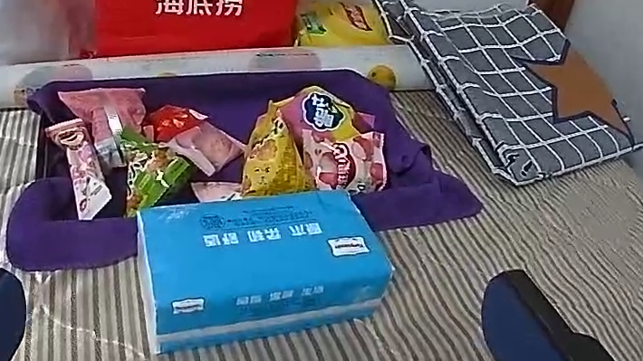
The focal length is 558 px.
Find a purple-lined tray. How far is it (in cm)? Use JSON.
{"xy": [64, 240], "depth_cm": 37.2}
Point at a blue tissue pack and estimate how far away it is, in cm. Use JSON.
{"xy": [264, 271], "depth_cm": 33.1}
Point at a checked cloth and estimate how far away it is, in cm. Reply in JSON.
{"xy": [509, 85], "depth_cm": 63.2}
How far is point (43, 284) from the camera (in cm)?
36.8
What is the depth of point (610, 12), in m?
0.704
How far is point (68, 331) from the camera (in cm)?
33.8
